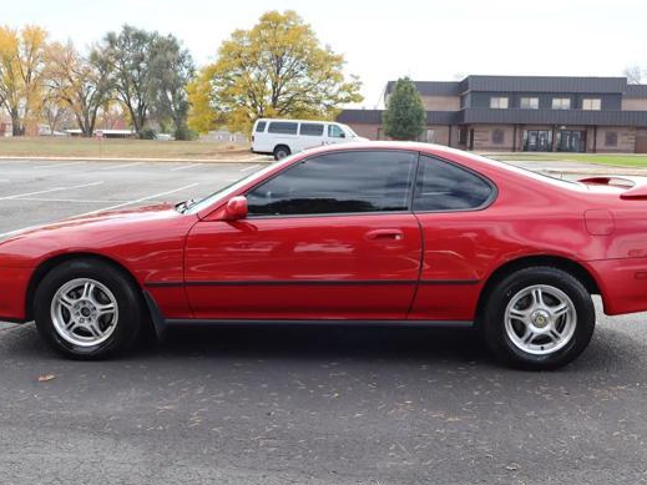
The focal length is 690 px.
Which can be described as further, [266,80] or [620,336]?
[266,80]

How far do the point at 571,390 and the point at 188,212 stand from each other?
2.67 metres

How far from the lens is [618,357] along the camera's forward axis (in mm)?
4791

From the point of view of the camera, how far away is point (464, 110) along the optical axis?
64695 mm

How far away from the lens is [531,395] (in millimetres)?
4058

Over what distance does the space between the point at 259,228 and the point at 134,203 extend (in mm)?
11110

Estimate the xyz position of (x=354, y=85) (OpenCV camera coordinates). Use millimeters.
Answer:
(2126, -10717, 47214)

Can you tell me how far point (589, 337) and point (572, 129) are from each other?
65.4 metres

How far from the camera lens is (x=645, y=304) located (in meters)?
4.51

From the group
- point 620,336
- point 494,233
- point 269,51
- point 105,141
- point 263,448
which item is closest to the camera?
point 263,448

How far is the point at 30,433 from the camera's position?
11.5ft

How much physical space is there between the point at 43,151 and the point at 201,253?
157 ft

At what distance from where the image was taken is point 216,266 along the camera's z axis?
446cm

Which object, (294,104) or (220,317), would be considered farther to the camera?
(294,104)

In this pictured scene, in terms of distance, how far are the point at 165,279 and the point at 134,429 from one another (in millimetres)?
1181

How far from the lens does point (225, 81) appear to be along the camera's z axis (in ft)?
151

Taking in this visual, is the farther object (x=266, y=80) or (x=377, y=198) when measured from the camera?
(x=266, y=80)

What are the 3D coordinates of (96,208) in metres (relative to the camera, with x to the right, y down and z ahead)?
(-4.53, -0.67, 13.87)

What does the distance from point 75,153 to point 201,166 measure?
15.5 meters

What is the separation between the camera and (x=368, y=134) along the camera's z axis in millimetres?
68576

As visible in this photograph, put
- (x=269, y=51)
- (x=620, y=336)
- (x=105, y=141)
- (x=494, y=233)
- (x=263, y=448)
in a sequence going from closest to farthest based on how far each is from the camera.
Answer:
(x=263, y=448) < (x=494, y=233) < (x=620, y=336) < (x=269, y=51) < (x=105, y=141)

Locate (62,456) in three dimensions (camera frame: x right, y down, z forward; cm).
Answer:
(-121, 100, 324)

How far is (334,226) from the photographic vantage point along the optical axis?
4409 mm
